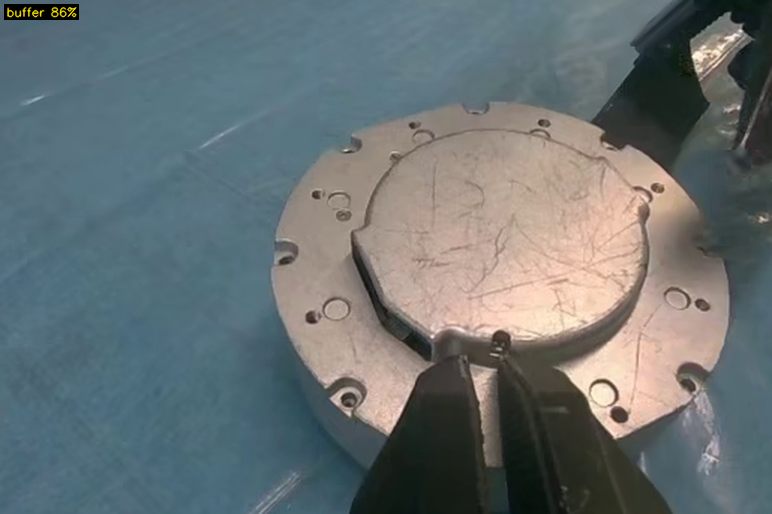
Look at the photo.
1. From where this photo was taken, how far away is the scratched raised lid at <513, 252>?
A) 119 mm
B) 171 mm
A) 119 mm
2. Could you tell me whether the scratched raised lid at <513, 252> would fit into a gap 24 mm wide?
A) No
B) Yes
A) No
